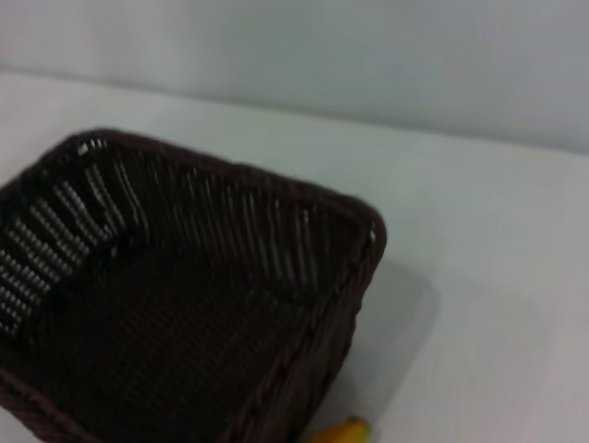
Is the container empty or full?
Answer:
It looks empty
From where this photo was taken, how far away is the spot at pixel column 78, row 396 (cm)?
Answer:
About 39 cm.
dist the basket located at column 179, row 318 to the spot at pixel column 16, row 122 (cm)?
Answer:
About 42 cm.
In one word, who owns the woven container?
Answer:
Unknown
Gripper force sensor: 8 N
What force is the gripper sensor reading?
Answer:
8 N
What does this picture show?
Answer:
A dark brown woven basket sits on a white surface, with part of a small yellow-orange object at the bottom edge of the view.
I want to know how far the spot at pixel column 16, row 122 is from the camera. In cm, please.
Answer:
About 71 cm.
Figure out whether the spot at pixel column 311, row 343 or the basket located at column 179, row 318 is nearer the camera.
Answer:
The spot at pixel column 311, row 343.
